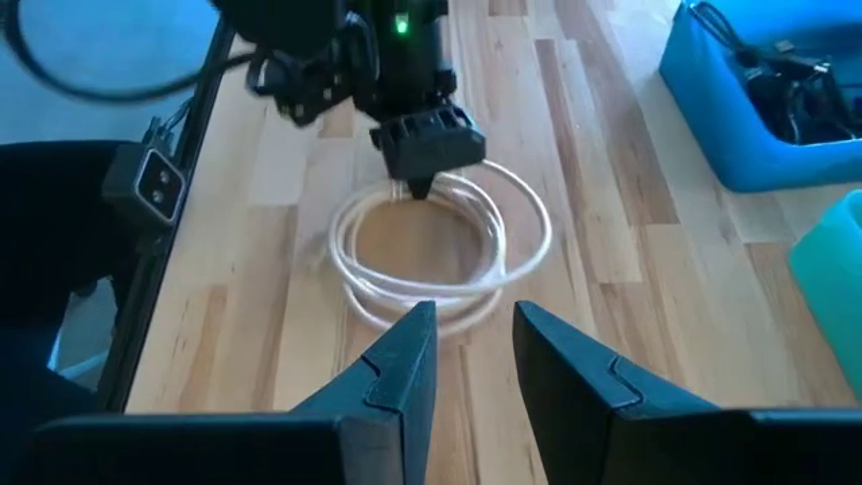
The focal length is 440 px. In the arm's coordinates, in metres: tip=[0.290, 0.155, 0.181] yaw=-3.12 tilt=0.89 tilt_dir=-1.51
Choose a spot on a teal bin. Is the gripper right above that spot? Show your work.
Teal bin: pixel (827, 251)
Spot straight below the gripper: (472, 427)
Error right in the picture ≈ 0.247 m
Error up in the picture ≈ 0.106 m
Picture right, in the arm's axes = (cos(yaw), sin(yaw)) = (cos(-3.12), sin(-3.12)) = (-1.000, -0.022)
Picture up, in the arm's axes = (-sin(yaw), cos(yaw)) = (0.022, -1.000)
Move = error right × picture right + error up × picture up = 0.247 × (-1.000, -0.022) + 0.106 × (0.022, -1.000) = (-0.245, -0.111) m
Goal = tip + move = (0.290, 0.155) + (-0.245, -0.111) = (0.045, 0.044) m
Length of the move = √((-0.245)² + (-0.111)²) = 0.269 m
Lined up (within 0.02 m)? 0.269 ≥ 0.02, so no
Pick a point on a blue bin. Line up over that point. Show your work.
Blue bin: pixel (758, 163)
Spot straight below the gripper: (472, 427)
Error right in the picture ≈ 0.226 m
Error up in the picture ≈ 0.181 m
Picture right, in the arm's axes = (cos(yaw), sin(yaw)) = (cos(-3.12), sin(-3.12)) = (-1.000, -0.022)
Picture up, in the arm's axes = (-sin(yaw), cos(yaw)) = (0.022, -1.000)
Move = error right × picture right + error up × picture up = 0.226 × (-1.000, -0.022) + 0.181 × (0.022, -1.000) = (-0.222, -0.186) m
Goal = tip + move = (0.290, 0.155) + (-0.222, -0.186) = (0.068, -0.031) m
Length of the move = √((-0.222)² + (-0.186)²) = 0.290 m
Lined up before the move (within 0.02 m)? 0.290 ≥ 0.02, so no
